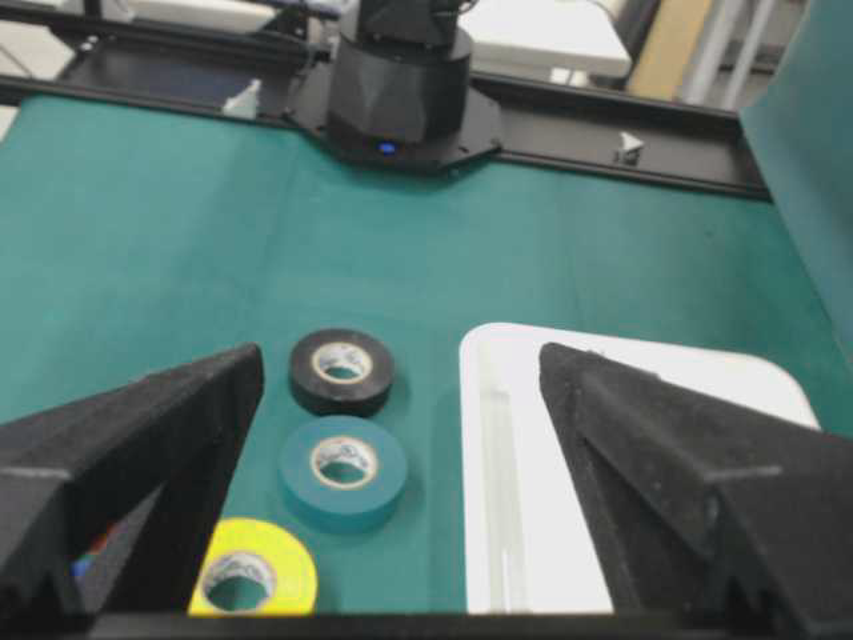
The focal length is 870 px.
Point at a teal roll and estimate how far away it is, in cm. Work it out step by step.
Position in the image: (341, 466)
Edge pixels: (281, 453), (400, 493)
Span in pixels = sqrt((400 - 281)^2 + (493 - 453)^2) = 126 px
Actual span: about 6.8 cm
Depth = focal length * actual span / span in pixels = 870 * 6.8 / 126 = 47.0 cm
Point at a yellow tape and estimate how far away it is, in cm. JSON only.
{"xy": [253, 550], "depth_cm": 42.1}
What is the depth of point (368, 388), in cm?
51.0
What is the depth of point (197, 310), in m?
0.571
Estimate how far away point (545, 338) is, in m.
0.543
